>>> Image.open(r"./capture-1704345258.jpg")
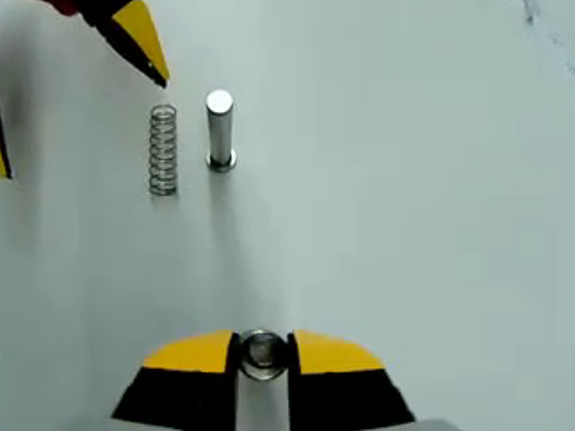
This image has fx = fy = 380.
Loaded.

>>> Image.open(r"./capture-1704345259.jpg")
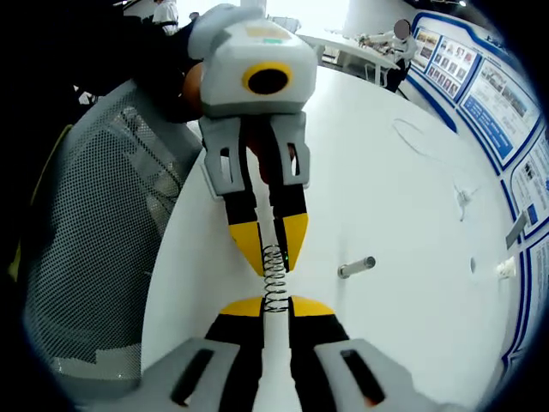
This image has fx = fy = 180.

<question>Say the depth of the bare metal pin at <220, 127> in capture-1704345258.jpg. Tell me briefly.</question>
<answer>The camera is 16.6 centimeters from the bare metal pin at <220, 127> in capture-1704345258.jpg.</answer>
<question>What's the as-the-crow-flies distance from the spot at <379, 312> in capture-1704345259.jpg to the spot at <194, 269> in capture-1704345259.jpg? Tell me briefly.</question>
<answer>About 23.1 centimeters, straight-line.</answer>
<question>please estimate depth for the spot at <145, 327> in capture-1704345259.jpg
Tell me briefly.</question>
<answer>Somewhere near 13.9 centimeters.</answer>
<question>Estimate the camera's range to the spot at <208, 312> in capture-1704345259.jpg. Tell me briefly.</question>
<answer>Roughly 16.3 centimeters.</answer>
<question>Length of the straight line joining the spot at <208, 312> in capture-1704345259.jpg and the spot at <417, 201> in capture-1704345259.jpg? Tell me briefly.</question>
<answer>I'd say 36.9 centimeters.</answer>
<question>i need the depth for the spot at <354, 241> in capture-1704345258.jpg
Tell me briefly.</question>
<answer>I'd say 20.6 centimeters.</answer>
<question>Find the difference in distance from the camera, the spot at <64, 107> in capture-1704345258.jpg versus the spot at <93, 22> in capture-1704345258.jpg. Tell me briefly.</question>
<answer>The spot at <64, 107> in capture-1704345258.jpg sits 4.2 centimeters further back.</answer>
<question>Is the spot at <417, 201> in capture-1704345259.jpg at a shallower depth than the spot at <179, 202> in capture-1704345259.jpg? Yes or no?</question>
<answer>no</answer>
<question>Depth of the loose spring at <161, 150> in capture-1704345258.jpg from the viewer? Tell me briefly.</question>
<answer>Looks like 20.1 centimeters.</answer>
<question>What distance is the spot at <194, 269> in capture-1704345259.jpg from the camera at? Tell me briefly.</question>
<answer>Roughly 18.2 centimeters from the viewpoint.</answer>
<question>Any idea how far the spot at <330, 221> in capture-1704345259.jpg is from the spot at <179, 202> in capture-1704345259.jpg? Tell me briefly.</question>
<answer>Around 20.1 centimeters.</answer>
